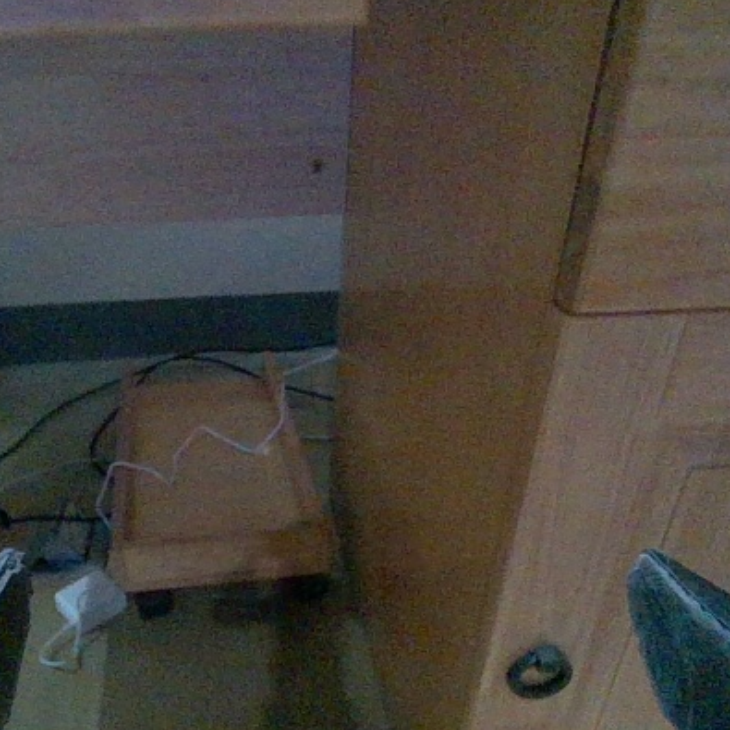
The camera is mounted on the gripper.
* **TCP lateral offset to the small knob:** Right 16.8 centimetres.
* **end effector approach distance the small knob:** 24.9 centimetres.
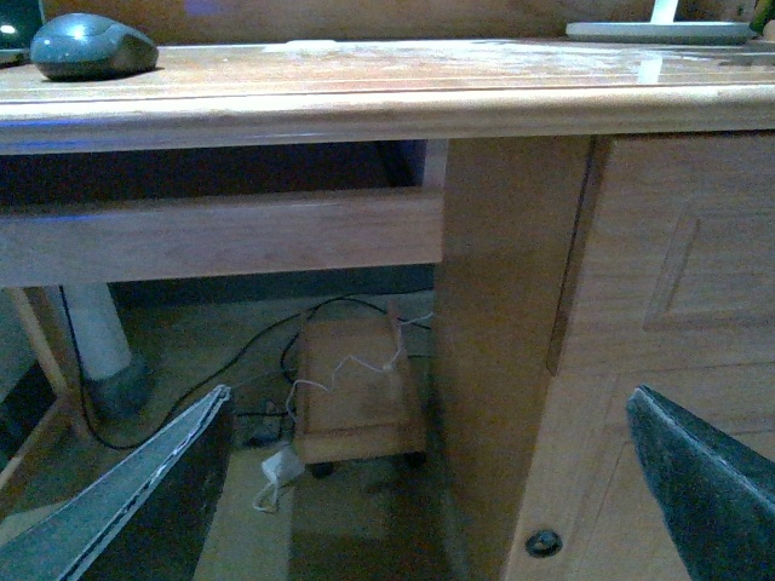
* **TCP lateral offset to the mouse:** Left 20.9 centimetres.
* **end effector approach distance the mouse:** 29.0 centimetres.
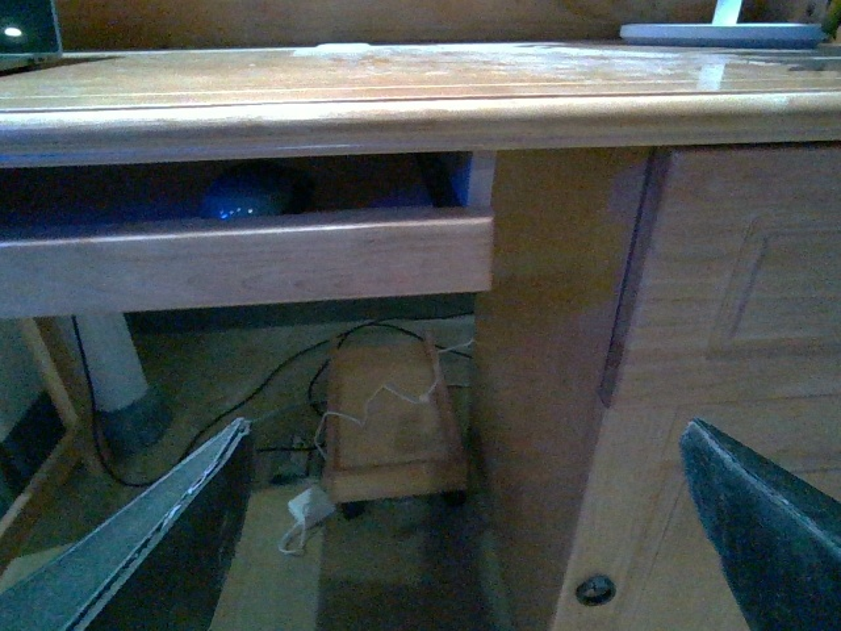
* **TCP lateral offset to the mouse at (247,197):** Left 10.9 centimetres.
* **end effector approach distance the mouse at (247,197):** 22.2 centimetres.
